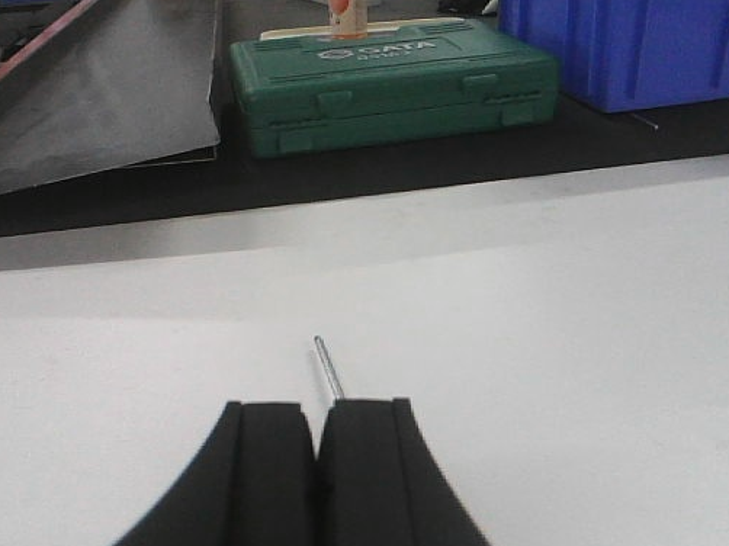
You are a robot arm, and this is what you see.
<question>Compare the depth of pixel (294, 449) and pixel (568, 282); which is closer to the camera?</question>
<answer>pixel (294, 449)</answer>
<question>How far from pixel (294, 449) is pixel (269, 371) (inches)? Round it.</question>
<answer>15</answer>
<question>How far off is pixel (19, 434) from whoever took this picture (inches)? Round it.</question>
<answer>17</answer>
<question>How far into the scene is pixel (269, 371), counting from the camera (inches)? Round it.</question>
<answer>19</answer>
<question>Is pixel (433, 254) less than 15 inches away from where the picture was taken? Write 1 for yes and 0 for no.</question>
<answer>0</answer>
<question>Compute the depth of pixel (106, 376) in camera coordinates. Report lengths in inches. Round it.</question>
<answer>19</answer>
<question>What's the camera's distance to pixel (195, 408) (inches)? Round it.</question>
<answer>18</answer>
